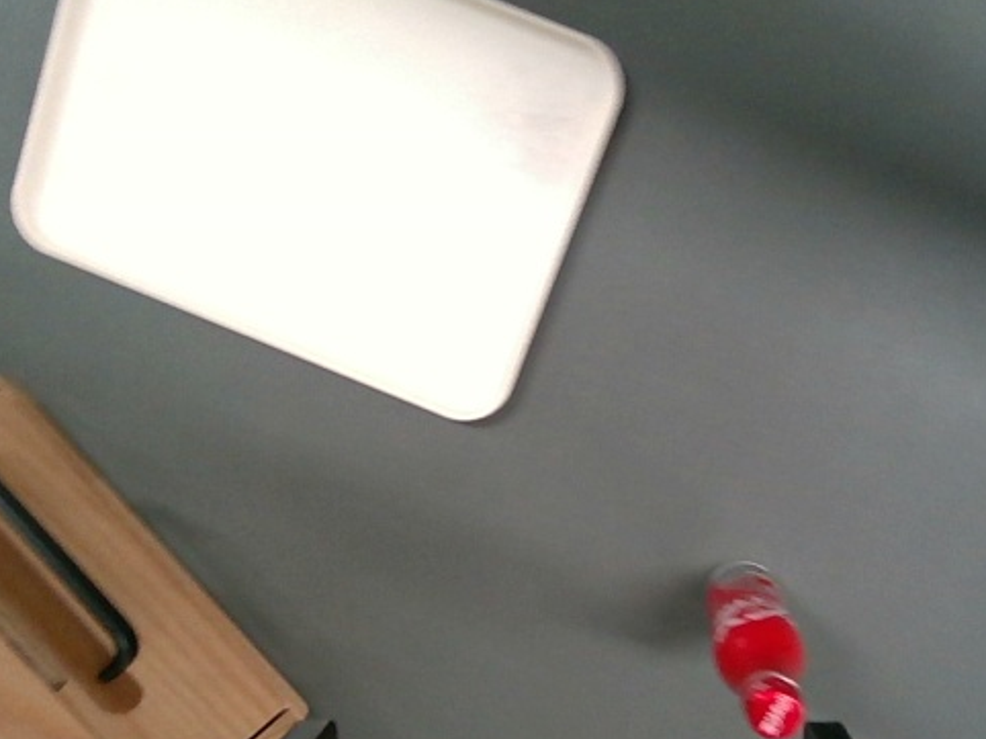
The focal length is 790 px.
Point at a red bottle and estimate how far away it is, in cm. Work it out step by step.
Location: (755, 645)
Opposite edges: (716, 667), (801, 639)
Size in pixels = √((801 - 716)² + (667 - 639)²) = 89 px
Physical size ≈ 5.2 cm
Depth = focal length · physical size / size in pixels = 790 · 5.2 / 89 = 46.2 cm
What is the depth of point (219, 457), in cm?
58.2
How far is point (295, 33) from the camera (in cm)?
53.2
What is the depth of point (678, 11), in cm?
51.4
